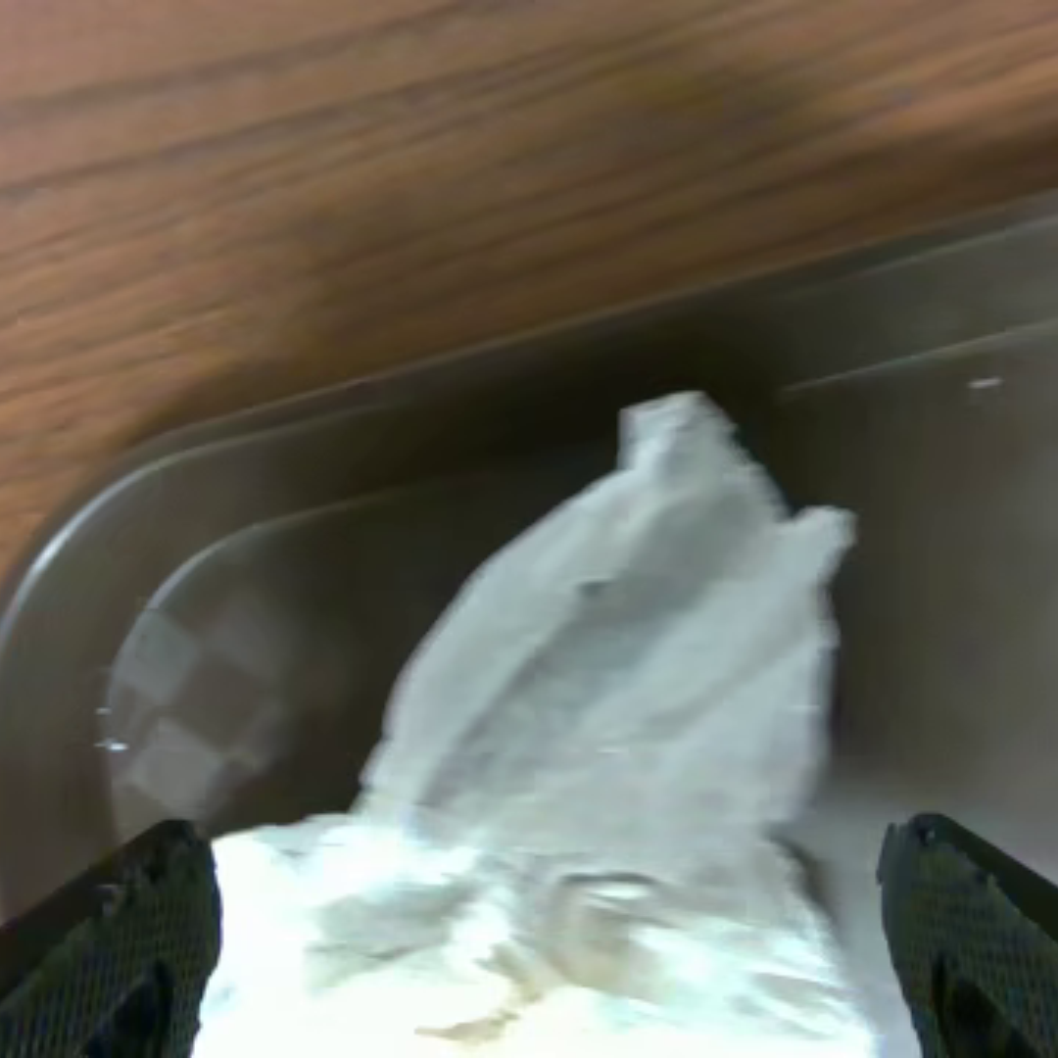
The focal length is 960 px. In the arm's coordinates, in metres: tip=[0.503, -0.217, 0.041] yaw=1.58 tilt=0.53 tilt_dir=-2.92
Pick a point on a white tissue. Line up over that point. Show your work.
White tissue: pixel (545, 906)
Where the gripper would land: (550, 831)
Error right in the image ≈ 0.000 m
Error up in the image ≈ -0.010 m
Image right, in the arm's axes = (cos(yaw), sin(yaw)) = (cos(1.58), sin(1.58)) = (-0.009, 1.000)
Image up, in the arm's axes = (-sin(yaw), cos(yaw)) = (-1.000, -0.009)
Move = error right × image right + error up × image up = 0.000 × (-0.009, 1.000) + (-0.010) × (-1.000, -0.009) = (0.010, 0.000) m
New position = tip + move = (0.503, -0.217) + (0.010, 0.000) = (0.513, -0.217) m
Length of the move = √(0.010² + 0.000²) = 0.010 m
Already lined up (within 0.02 m)? 0.010 < 0.02, so yes
